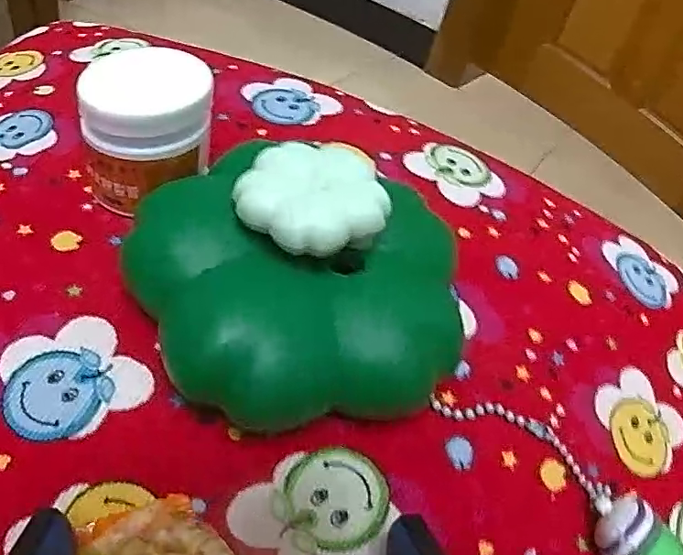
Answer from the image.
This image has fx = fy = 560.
the camera and point (175, 195) more than 3 inches apart? (yes/no) Yes.
Of point (189, 61) and point (139, 411), which has the smaller depth? Pretty sure it's point (139, 411).
Which of point (411, 59) and point (667, 403) is the camera farther from? Point (411, 59) is farther.
How long would a straight line from point (187, 30) to point (189, 61) be? No need to be exact. Looks like 56 inches.
From this vantage point, how far off is point (375, 27)? No need to be exact. Point (375, 27) sits about 59 inches away.
Looking at this photo, what's the depth of point (187, 30)? No need to be exact. It's roughly 55 inches from the lens.
